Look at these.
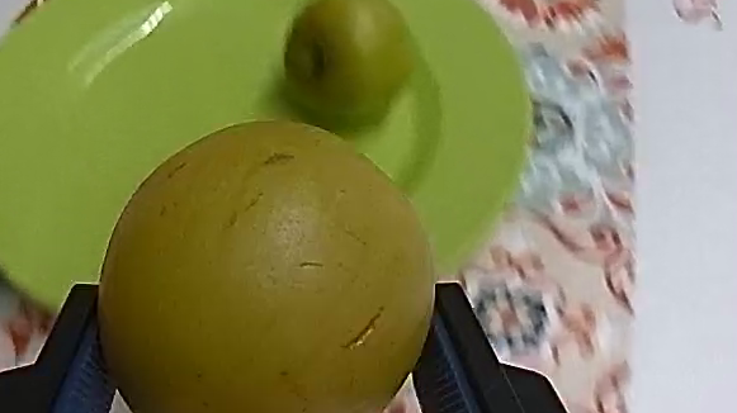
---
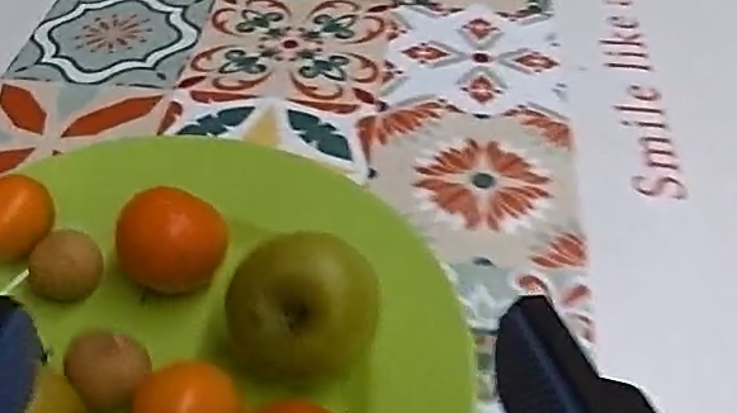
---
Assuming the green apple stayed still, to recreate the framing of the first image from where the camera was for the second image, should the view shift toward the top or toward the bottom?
toward the bottom
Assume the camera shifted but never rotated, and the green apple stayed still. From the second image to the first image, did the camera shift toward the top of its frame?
no
